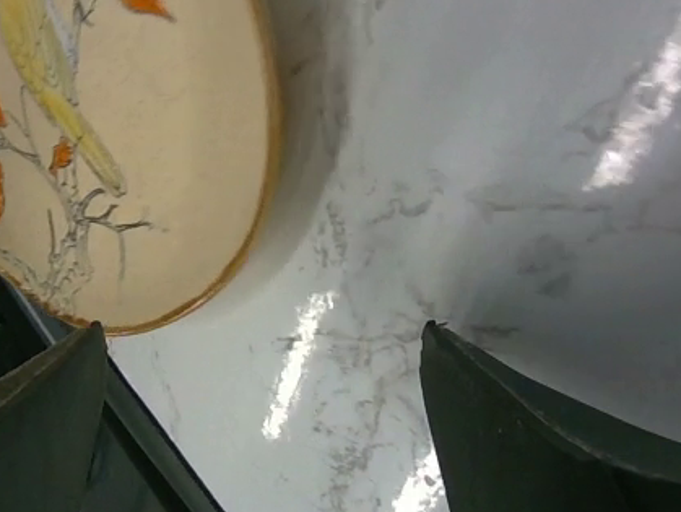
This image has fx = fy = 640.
Can you tell me whether the point at (163, 23) or the point at (59, 494) is closer to the camera?
A. the point at (59, 494) B. the point at (163, 23)
Answer: A
Can you tell me whether the point at (399, 252) or the point at (524, 413) is closer to the camera?
A. the point at (399, 252) B. the point at (524, 413)
Answer: B
The point at (581, 88) — depth?
A. 12.5 cm B. 6.1 cm
Answer: A
